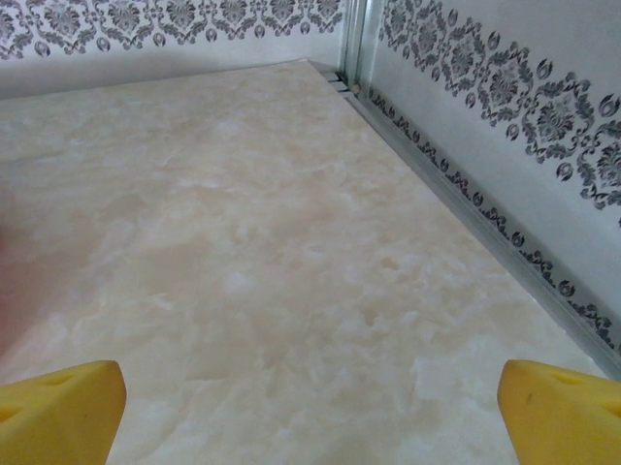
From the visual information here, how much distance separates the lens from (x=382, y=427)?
20.2cm

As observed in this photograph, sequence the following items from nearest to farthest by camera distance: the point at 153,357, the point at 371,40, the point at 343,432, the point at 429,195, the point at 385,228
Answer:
the point at 343,432 < the point at 153,357 < the point at 385,228 < the point at 429,195 < the point at 371,40

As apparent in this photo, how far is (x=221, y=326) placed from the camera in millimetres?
238

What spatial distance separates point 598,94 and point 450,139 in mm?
158

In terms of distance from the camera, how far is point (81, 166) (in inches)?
13.32

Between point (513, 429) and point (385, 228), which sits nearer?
point (513, 429)

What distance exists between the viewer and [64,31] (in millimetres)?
399

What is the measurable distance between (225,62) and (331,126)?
18.4 cm

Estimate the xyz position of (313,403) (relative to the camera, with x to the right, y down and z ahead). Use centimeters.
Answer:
(0.2, 9.2, 20.9)

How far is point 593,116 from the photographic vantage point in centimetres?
26.4

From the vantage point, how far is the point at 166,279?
26.0 cm

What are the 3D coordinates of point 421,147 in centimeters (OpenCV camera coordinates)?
(13.4, -10.7, 45.9)

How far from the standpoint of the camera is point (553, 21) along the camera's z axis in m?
0.275

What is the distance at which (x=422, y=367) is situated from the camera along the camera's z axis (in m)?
0.226

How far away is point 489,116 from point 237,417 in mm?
328

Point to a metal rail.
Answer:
(466,204)

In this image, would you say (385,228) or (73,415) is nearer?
(73,415)

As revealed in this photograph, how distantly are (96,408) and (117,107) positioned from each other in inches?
15.99
